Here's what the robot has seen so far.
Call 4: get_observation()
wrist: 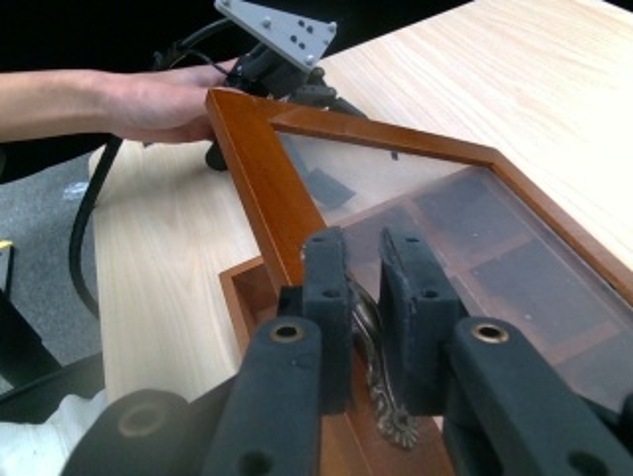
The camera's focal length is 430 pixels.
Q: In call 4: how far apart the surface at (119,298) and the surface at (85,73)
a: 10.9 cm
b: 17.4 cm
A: b: 17.4 cm
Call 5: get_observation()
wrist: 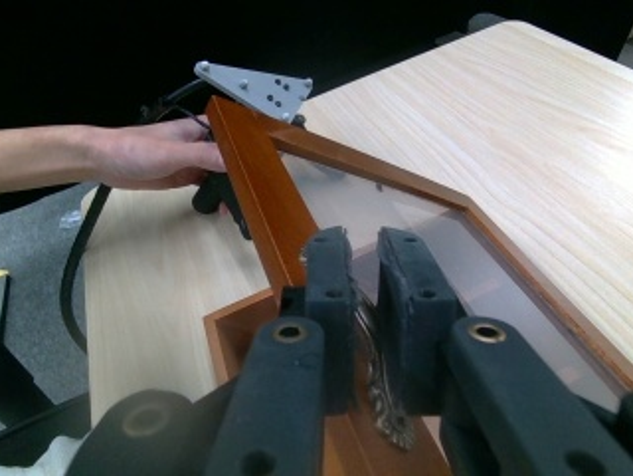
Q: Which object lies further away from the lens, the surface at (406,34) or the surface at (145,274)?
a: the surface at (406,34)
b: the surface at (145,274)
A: a: the surface at (406,34)
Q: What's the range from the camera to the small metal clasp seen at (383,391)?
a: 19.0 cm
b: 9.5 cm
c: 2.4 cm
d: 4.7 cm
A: b: 9.5 cm
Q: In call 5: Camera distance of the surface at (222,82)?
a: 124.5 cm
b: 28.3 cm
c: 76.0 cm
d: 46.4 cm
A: b: 28.3 cm
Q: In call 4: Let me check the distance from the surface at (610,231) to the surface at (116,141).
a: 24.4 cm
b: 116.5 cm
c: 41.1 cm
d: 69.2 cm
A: c: 41.1 cm
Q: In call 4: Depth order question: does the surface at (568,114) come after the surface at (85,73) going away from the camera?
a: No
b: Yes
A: b: Yes
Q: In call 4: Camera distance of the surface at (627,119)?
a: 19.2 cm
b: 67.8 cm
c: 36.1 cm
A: c: 36.1 cm
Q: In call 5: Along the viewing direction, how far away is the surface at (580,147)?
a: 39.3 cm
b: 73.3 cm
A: a: 39.3 cm
